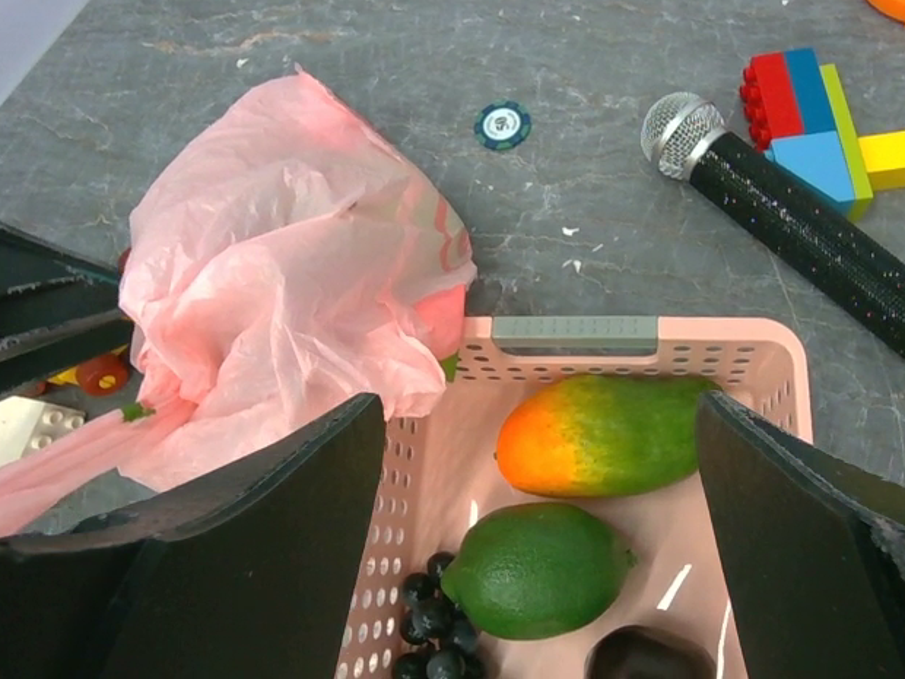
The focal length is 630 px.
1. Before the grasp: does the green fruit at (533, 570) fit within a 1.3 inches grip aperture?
nope
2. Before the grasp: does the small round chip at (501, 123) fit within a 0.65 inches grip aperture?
nope
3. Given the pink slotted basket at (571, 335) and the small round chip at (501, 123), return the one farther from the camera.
Probably the small round chip.
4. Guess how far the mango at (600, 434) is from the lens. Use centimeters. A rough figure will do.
Depth: 31 centimeters.
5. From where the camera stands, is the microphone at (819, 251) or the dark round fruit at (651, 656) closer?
That's the dark round fruit.
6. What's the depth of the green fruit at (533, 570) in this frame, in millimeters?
Estimated at 284 millimeters.
